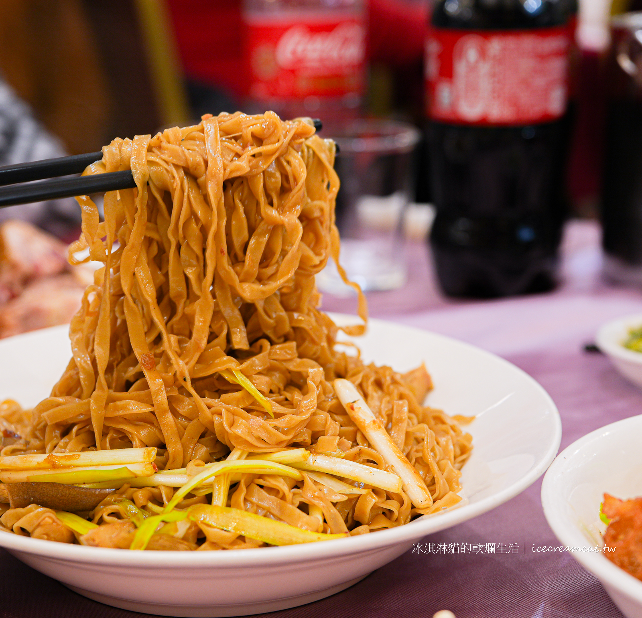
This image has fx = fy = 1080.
I'd like the real length of the yellow chive at [248, 387], please.
I'd put the yellow chive at [248, 387] at 1.1 in.

How long is the red coca-cola label at [496, 75] in reality?
It's about 3.2 in long.

Tell me the distance from the viewpoint to the red coca-cola label at [496, 75].
It's roughly 24.5 in from the lens.

